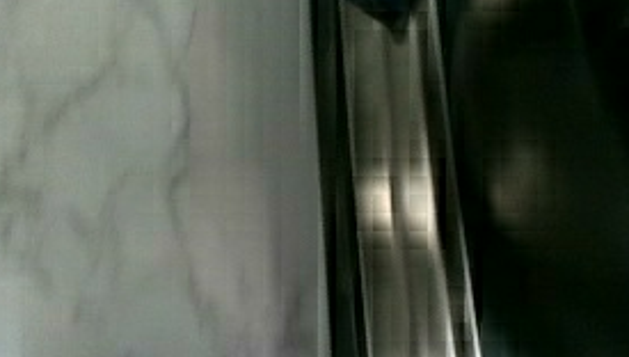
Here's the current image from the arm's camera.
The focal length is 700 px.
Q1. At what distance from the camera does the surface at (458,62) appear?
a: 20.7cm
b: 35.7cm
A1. a

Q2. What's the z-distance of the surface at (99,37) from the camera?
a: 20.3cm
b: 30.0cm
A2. a

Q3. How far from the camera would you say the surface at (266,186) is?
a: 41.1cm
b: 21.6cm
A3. b

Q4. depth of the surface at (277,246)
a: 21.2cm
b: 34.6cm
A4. a

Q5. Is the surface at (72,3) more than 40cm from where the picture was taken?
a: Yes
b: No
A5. b

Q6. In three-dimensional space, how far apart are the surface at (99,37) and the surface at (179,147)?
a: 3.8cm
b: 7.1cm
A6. a

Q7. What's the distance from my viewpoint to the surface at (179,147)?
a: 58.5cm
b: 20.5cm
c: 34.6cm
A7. b

